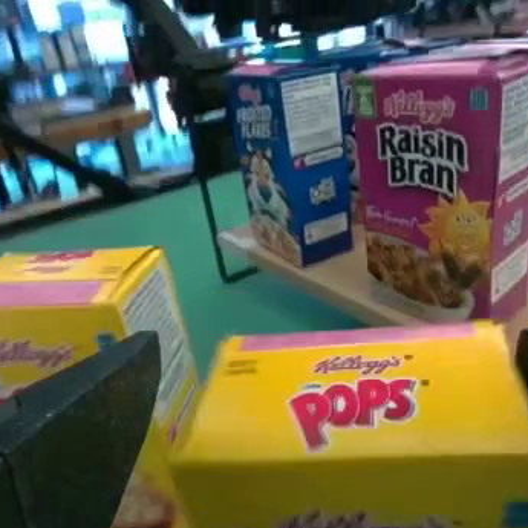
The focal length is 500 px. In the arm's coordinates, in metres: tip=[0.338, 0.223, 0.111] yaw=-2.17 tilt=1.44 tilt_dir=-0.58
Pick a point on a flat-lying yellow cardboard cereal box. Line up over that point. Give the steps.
Flat-lying yellow cardboard cereal box: at (361, 444)
Spot straight below the gripper: (355, 362)
Offset right in the image ≈ -0.001 m
Offset up in the image ≈ -0.026 m
Image right, in the arm's axes = (cos(yaw), sin(yaw)) = (cos(-2.17), sin(-2.17)) = (-0.564, -0.826)
Image up, in the arm's axes = (-sin(yaw), cos(yaw)) = (0.826, -0.564)
Move = offset right × image right + offset up × image up = -0.001 × (-0.564, -0.826) + (-0.026) × (0.826, -0.564) = (-0.021, 0.015) m
Target = tip + move = (0.338, 0.223) + (-0.021, 0.015) = (0.317, 0.238) m
Distance to move = √((-0.021)² + 0.015²) = 0.026 m
Lined up before moving (within 0.02 m)? 0.026 ≥ 0.02, so no
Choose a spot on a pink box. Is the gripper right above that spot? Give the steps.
Pink box: at (450, 109)
Spot straight below the gripper: (355, 362)
Offset right in the image ≈ 0.051 m
Offset up in the image ≈ 0.117 m
Image right, in the arm's axes = (cos(yaw), sin(yaw)) = (cos(-2.17), sin(-2.17)) = (-0.564, -0.826)
Image up, in the arm's axes = (-sin(yaw), cos(yaw)) = (0.826, -0.564)
Move = offset right × image right + offset up × image up = 0.051 × (-0.564, -0.826) + 0.117 × (0.826, -0.564) = (0.068, -0.108) m
Target = tip + move = (0.338, 0.223) + (0.068, -0.108) = (0.406, 0.115) m
Distance to move = √(0.068² + (-0.108)²) = 0.128 m
Lined up (within 0.02 m)? 0.128 ≥ 0.02, so no
